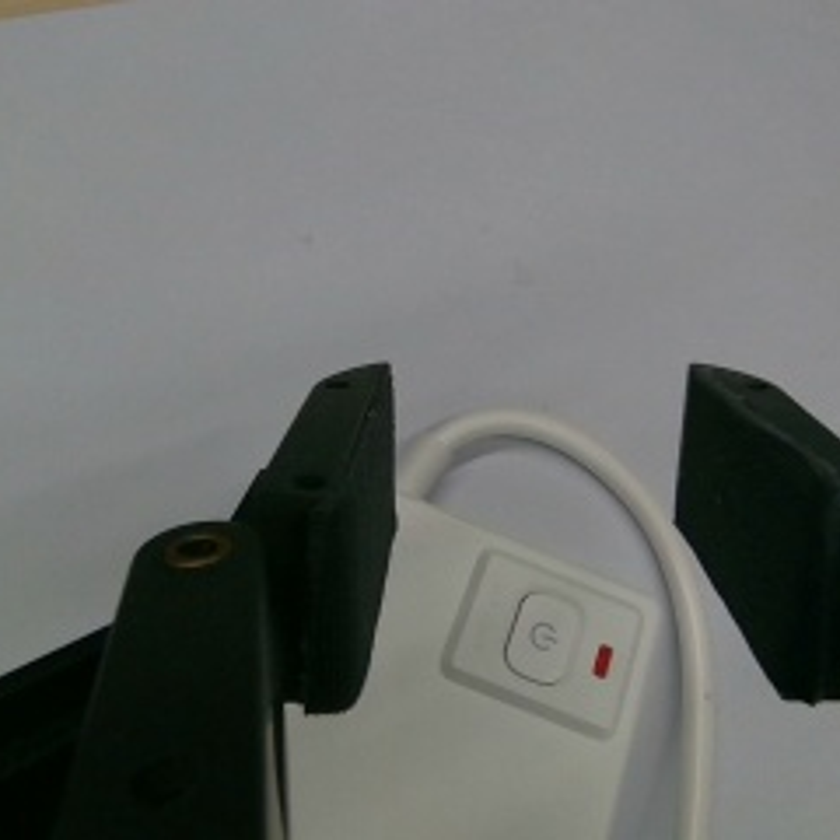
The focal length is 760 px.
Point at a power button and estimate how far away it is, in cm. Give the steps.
Pixel: (544, 628)
Opposite edges: (531, 677), (556, 601)
Size in the image = √((556 - 531)² + (677 - 601)²) = 80 px
Real size ≈ 1.7 cm
Distance from the camera = focal length · real size / size in the image = 760 · 1.7 / 80 = 16.1 cm
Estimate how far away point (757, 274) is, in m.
0.246
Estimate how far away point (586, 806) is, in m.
0.149
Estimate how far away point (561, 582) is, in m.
0.166
